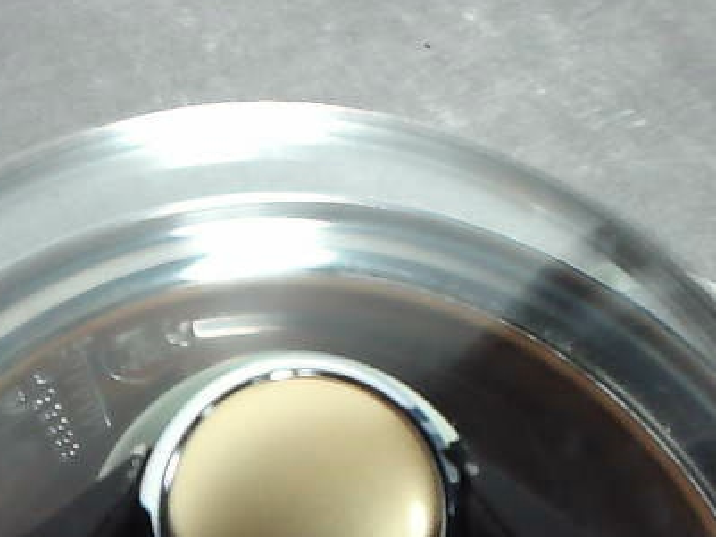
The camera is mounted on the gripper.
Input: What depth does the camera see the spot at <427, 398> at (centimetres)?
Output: ~16.8 centimetres.
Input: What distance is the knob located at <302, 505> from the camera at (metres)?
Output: ~0.107 metres.
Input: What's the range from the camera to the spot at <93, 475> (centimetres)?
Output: ~15.8 centimetres.
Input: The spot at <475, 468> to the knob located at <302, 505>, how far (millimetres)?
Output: ~28 millimetres.
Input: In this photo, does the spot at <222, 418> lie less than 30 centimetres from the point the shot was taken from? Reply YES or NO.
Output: YES.
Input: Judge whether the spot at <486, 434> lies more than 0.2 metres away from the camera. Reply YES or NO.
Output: NO.
